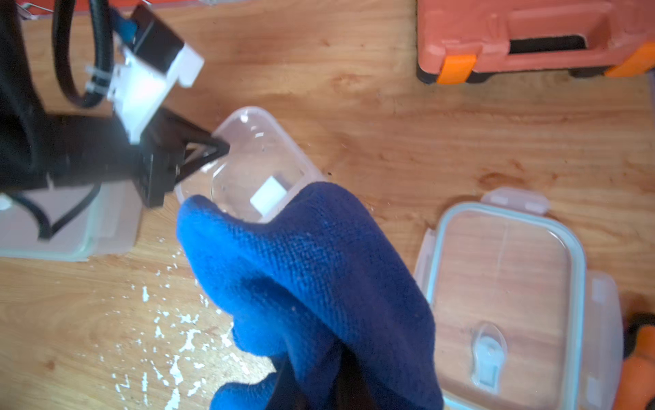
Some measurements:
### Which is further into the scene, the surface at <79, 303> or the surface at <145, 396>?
surface at <79, 303>

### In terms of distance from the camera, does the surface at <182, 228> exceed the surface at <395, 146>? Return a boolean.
false

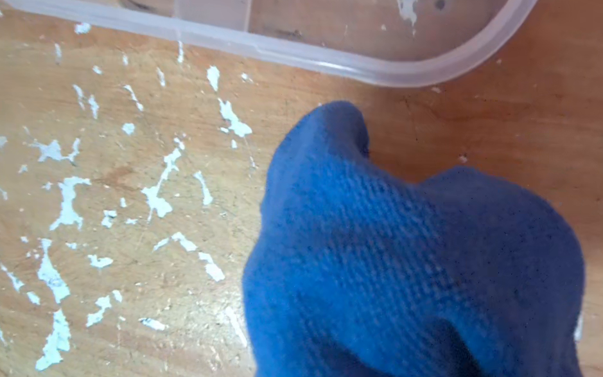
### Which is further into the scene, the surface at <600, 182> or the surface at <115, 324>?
surface at <115, 324>

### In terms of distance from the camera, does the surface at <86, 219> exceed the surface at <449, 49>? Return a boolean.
true

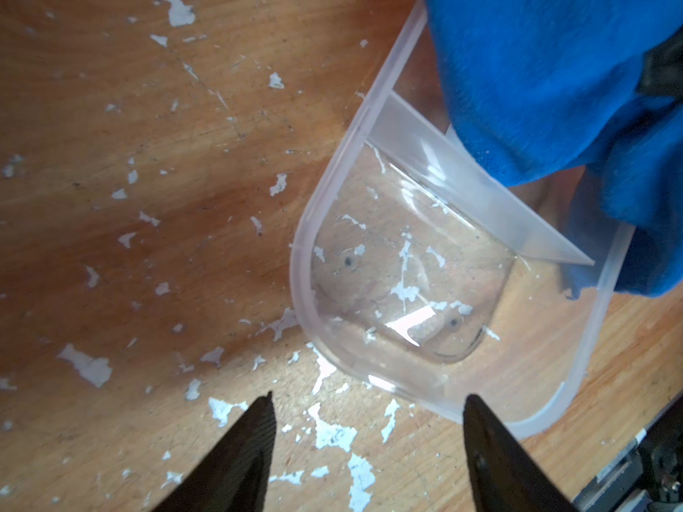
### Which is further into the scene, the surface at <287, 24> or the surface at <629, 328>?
surface at <629, 328>

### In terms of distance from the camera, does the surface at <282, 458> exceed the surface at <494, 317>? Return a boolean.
false

